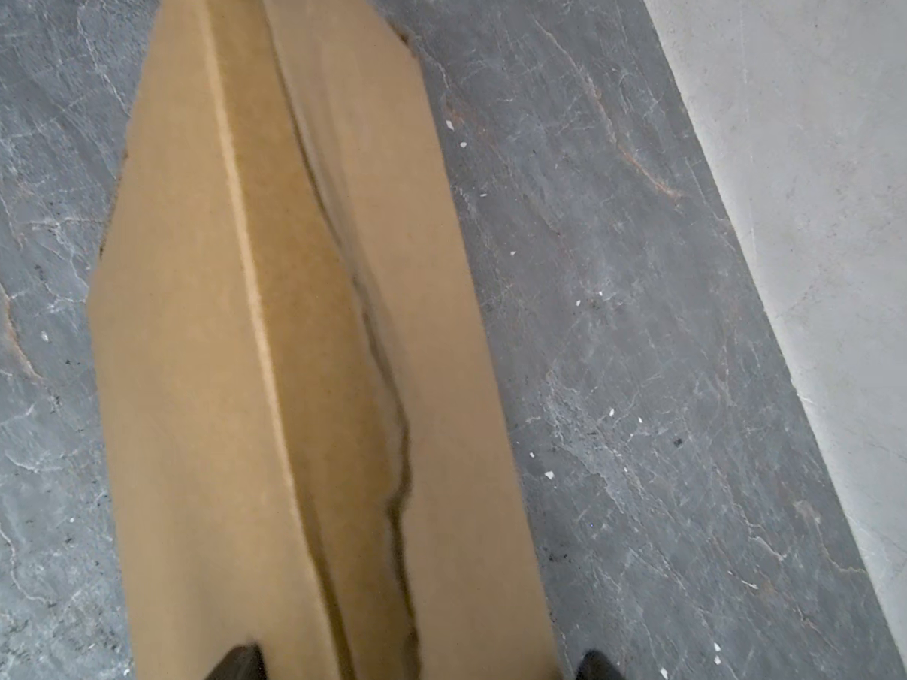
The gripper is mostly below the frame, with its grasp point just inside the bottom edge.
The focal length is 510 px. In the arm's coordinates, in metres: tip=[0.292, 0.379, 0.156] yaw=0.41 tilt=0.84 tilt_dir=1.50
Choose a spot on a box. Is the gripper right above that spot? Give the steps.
Box: pixel (322, 528)
Where the gripper would land: (412, 672)
Error right in the picture ≈ -0.026 m
Error up in the picture ≈ 0.025 m
Picture right, in the arm's axes = (cos(yaw), sin(yaw)) = (cos(0.41), sin(0.41)) = (0.917, 0.399)
Picture up, in the arm's axes = (-sin(yaw), cos(yaw)) = (-0.399, 0.917)
Move = error right × picture right + error up × picture up = -0.026 × (0.917, 0.399) + 0.025 × (-0.399, 0.917) = (-0.034, 0.013) m
Goal = tip + move = (0.292, 0.379) + (-0.034, 0.013) = (0.258, 0.392) m
Distance to move = √((-0.034)² + 0.013²) = 0.036 m
Lined up (within 0.02 m)? 0.036 ≥ 0.02, so no
